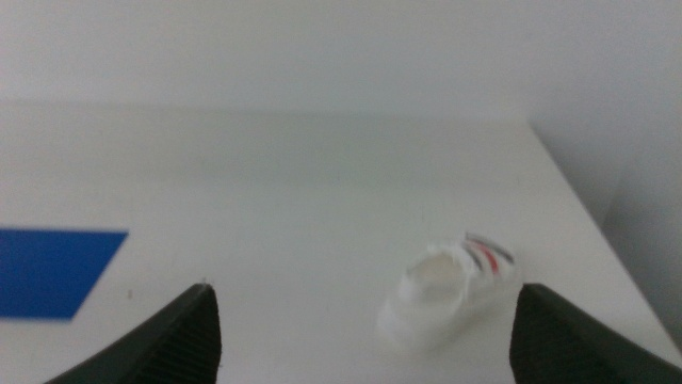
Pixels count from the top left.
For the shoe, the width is 2.1 in.
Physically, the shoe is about 4.2 in in length.
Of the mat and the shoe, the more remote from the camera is the mat.
